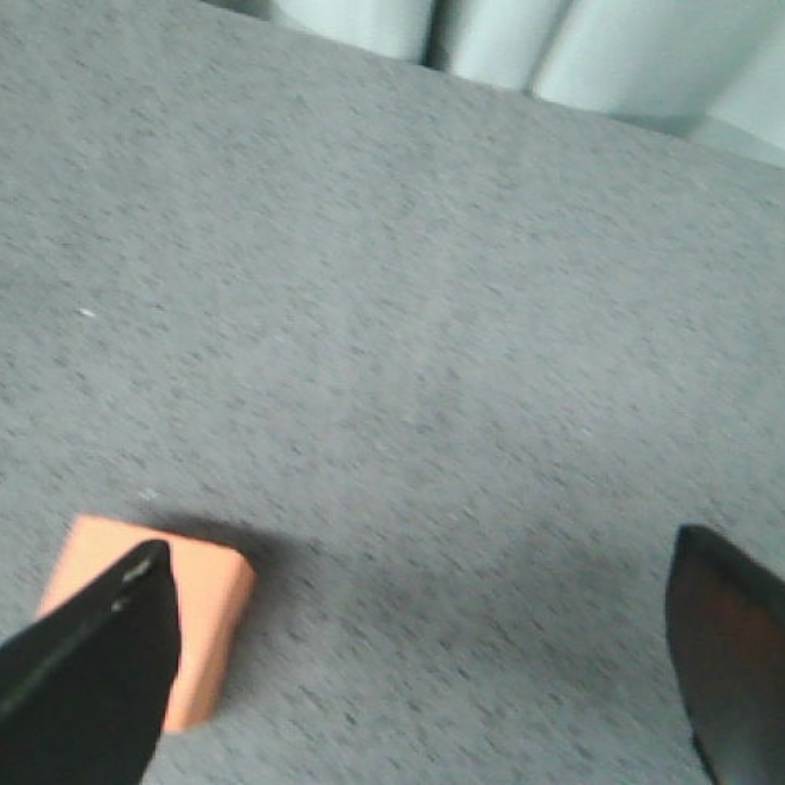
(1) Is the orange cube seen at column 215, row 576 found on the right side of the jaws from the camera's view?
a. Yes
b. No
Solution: b. No
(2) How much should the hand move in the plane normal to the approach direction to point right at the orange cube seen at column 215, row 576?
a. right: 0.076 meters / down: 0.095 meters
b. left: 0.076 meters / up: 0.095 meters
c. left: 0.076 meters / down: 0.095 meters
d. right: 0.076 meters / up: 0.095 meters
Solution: c. left: 0.076 meters / down: 0.095 meters
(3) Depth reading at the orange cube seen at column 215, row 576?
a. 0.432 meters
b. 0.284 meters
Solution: b. 0.284 meters
